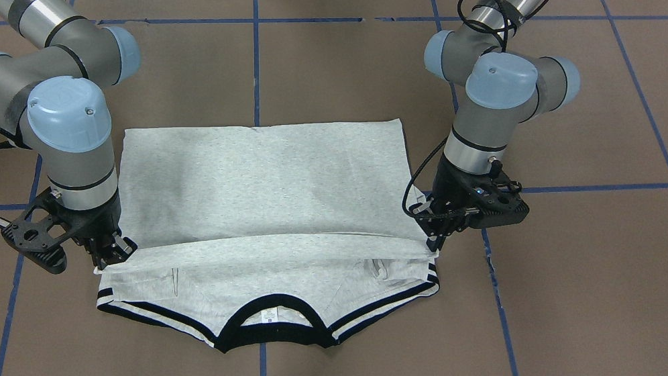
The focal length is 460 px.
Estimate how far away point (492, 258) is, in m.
0.807
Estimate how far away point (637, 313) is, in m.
0.779
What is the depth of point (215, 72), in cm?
94.2
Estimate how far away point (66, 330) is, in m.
0.731
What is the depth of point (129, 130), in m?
0.877
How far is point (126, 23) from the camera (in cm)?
97.8
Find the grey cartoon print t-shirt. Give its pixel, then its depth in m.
(296, 236), 0.762 m
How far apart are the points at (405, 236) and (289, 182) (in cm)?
22.2
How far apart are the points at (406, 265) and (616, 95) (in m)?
0.601
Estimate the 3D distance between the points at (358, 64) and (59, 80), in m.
0.618
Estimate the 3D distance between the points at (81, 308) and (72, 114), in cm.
43.0
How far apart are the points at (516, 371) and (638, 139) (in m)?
0.531
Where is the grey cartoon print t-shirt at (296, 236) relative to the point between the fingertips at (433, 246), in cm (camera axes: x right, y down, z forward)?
-22.6, -1.7, -0.3
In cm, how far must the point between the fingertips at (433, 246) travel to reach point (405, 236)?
4.7
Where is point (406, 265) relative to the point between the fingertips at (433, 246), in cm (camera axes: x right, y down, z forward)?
-4.3, 3.3, 0.7
